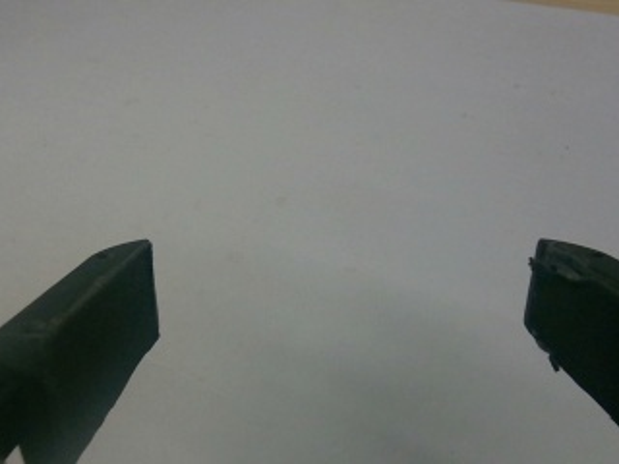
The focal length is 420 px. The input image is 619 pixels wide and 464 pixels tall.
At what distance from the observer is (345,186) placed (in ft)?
0.799

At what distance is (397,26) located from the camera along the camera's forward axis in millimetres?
351

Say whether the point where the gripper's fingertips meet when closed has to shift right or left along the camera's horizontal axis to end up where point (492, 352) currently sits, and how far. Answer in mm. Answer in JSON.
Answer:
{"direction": "right", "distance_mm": 71}

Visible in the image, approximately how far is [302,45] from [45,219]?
0.230m

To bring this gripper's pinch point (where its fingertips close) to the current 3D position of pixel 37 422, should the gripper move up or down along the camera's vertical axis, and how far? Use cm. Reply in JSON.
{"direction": "down", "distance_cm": 2.2}

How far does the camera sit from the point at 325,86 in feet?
0.998

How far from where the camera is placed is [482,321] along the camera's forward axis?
0.189 m

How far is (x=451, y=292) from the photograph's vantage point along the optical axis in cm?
19.9

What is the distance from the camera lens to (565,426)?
0.531 feet

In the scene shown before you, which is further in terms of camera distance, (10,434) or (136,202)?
(136,202)

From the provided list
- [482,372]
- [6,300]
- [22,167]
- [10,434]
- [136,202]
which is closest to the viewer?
[10,434]

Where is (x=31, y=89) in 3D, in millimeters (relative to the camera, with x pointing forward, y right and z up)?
(327, -221, 113)

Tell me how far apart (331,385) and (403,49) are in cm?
26.5

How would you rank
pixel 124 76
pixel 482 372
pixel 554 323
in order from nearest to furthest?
pixel 554 323, pixel 482 372, pixel 124 76

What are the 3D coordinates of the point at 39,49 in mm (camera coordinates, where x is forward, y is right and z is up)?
(366, -240, 162)

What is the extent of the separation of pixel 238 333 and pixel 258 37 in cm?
26.7

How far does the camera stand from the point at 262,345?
0.616ft

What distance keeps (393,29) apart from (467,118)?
0.404 feet

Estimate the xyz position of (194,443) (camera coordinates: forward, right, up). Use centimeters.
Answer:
(16.4, -4.5, -8.3)

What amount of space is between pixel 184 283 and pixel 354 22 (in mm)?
273

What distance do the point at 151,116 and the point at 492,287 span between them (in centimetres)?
24.5

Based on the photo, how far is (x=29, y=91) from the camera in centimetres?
32.5

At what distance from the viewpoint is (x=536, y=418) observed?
16.4cm

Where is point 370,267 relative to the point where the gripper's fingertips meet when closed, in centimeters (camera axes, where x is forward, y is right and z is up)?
(9.7, 2.4, -1.1)

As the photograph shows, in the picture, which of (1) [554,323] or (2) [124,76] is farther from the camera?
(2) [124,76]

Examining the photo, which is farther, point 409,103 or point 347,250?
point 409,103

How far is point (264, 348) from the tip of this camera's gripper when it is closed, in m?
0.091
